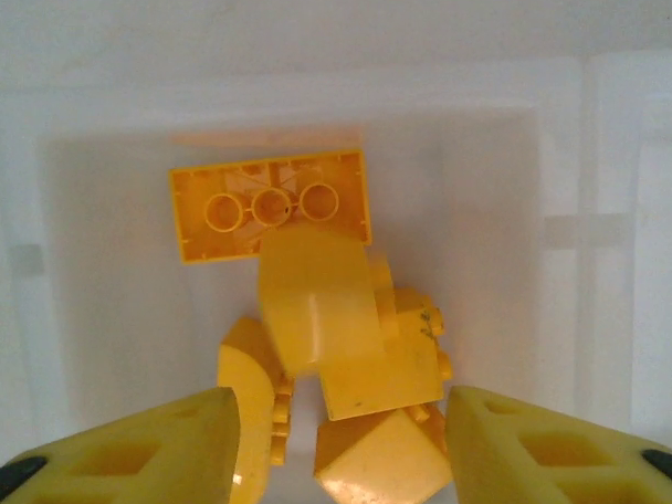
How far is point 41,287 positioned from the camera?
91 mm

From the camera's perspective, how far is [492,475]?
0.069 meters

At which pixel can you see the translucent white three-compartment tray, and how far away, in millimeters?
[91,260], 104 millimeters

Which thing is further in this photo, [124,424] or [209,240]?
[209,240]

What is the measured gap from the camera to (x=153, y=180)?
0.135m

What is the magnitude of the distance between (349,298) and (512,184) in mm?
51

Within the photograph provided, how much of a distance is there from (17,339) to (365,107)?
0.564 feet

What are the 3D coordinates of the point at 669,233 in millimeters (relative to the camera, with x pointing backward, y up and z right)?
(-163, 7, 126)

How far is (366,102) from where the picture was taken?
0.086m

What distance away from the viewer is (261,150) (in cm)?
14.0

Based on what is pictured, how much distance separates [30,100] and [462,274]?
0.127 m

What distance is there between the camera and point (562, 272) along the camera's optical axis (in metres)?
0.090

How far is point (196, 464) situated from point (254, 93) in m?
0.068

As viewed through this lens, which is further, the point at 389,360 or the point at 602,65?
the point at 389,360

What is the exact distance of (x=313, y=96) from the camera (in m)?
0.086

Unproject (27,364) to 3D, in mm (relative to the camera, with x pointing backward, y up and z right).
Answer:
(-93, -24, -67)

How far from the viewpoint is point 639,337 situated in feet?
0.553
